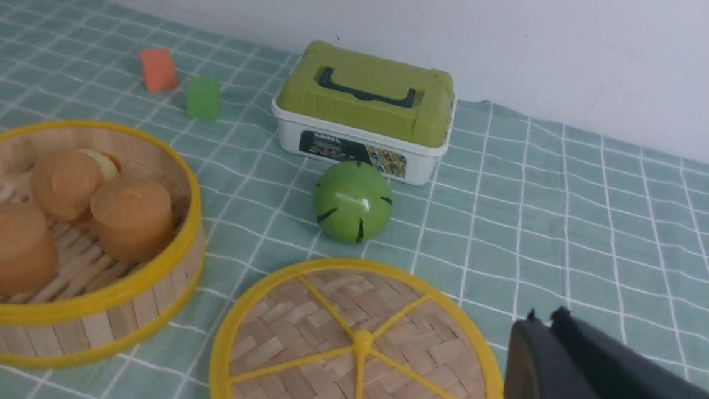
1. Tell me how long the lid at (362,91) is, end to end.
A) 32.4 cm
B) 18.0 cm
B
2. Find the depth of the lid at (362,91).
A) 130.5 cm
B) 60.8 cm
B
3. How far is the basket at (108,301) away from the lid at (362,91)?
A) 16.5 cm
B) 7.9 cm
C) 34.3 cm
C
